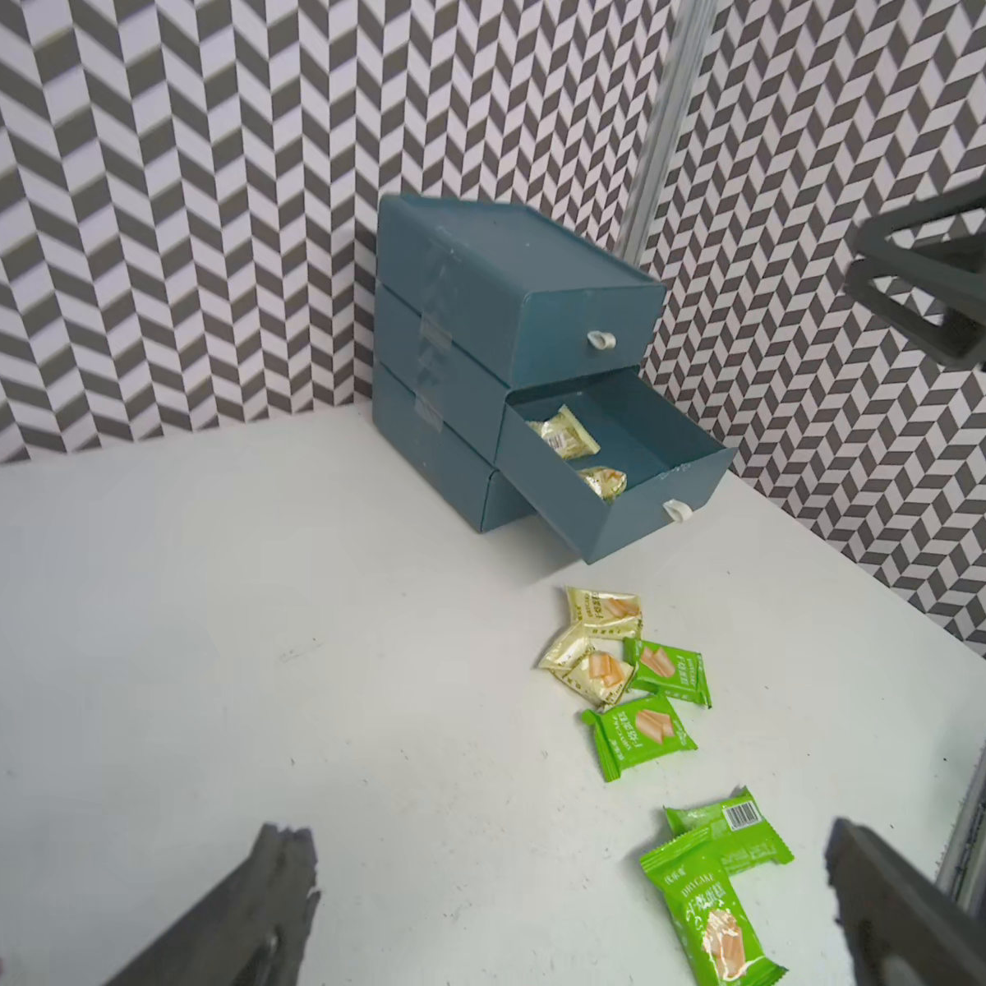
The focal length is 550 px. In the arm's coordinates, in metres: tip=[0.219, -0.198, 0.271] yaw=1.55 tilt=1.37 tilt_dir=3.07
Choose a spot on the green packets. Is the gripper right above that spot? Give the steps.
Green packets: at (721, 905)
Going straight down, the gripper lands: below the image
Error right in the image ≈ 0.180 m
Error up in the image ≈ 0.084 m
Image right, in the arm's axes = (cos(yaw), sin(yaw)) = (cos(1.55), sin(1.55)) = (0.021, 1.000)
Image up, in the arm's axes = (-sin(yaw), cos(yaw)) = (-1.000, 0.021)
Move = error right · image right + error up · image up = 0.180 · (0.021, 1.000) + 0.084 · (-1.000, 0.021) = (-0.080, 0.182) m
Goal = tip + move = (0.219, -0.198) + (-0.080, 0.182) = (0.139, -0.016) m
Distance to move = √((-0.080)² + 0.182²) = 0.199 m
Lined up (within 0.02 m)? 0.199 ≥ 0.02, so no
